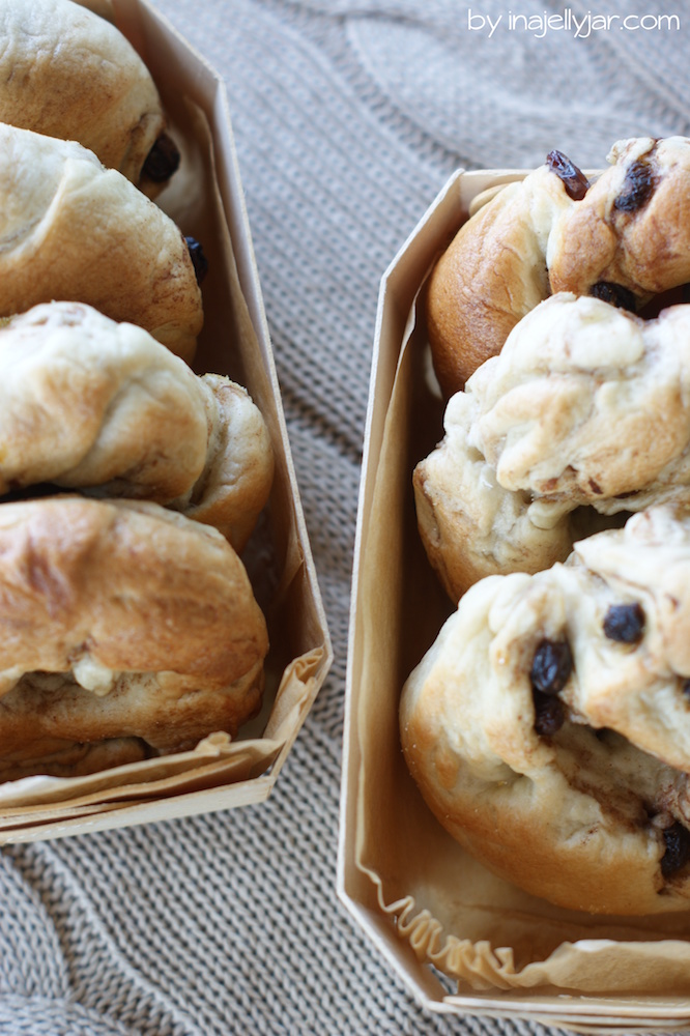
Prompt: Would the point at <351, 145> be farther from the viewpoint than the point at <7, 667>?
Response: Yes.

Prompt: Distance from camera: which is greater, the baked dough roll at <493, 276> or the point at <47, 382>?
Response: The baked dough roll at <493, 276>.

Prompt: Please report the distance between the lens and the point at <16, 70>.
Response: 31.9 cm.

Prompt: If you stretched a string from the baked dough roll at <493, 276> straight to the point at <7, 667>, how long would it be?
Response: 13.8 cm.

